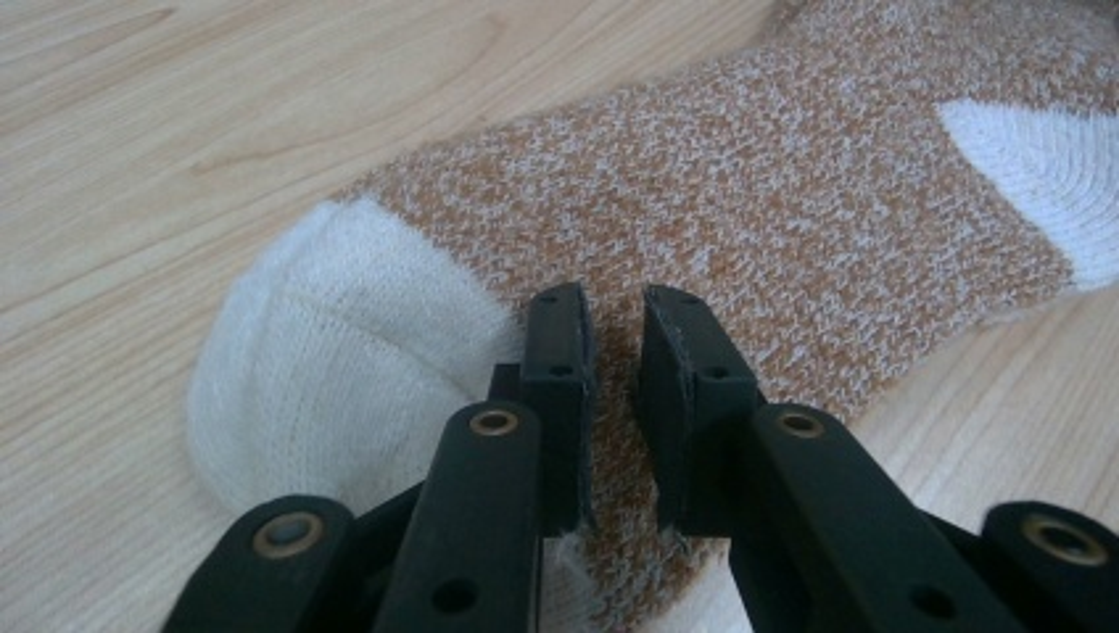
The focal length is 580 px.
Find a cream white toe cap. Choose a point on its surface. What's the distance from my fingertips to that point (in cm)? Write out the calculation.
Where the fingertips would meet: pixel (608, 355), depth ~ 11.4 cm
Cream white toe cap: pixel (336, 362), depth ~ 9.7 cm
Ahead = object depth - fingertip depth = 9.7 - 11.4 = -1.7 cm
Right of the fingertips ~ -4.8 cm
Down from the fingertips ~ 0.0 cm
Total distance = sqrt(ahead**2 + right**2 + down**2) = sqrt((-1.7)**2 + (-4.8)**2 + 0.0**2) = 5.1 cm
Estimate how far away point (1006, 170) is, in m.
0.163
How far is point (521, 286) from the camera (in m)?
0.110
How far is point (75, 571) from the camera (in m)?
0.101
